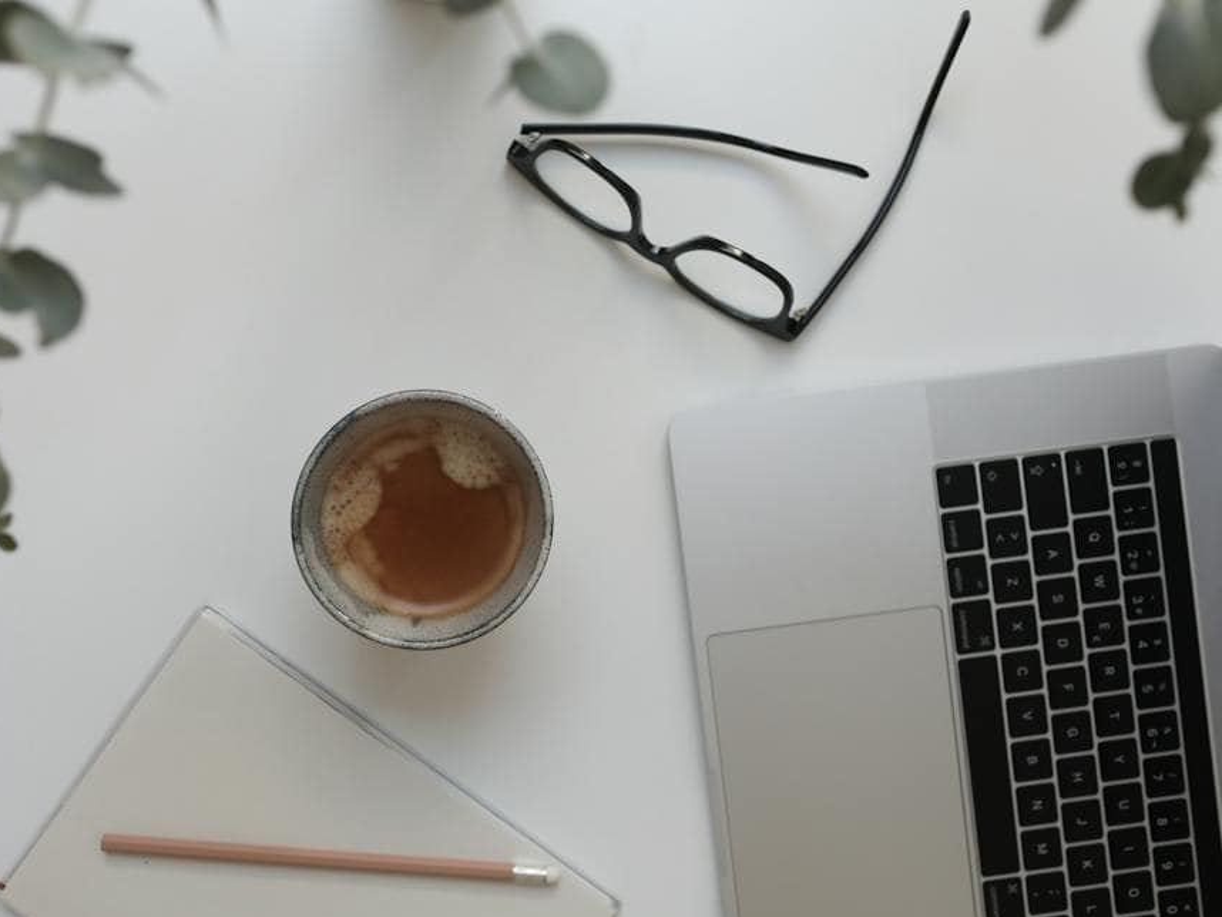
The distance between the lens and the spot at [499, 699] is 82.4 cm.
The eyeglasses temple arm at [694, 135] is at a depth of 81.5 cm.
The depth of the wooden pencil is 81.7 cm.
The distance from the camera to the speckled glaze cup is 79.4 cm.
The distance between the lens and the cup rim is 77.0 cm.
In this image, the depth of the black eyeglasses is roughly 82.5 cm.
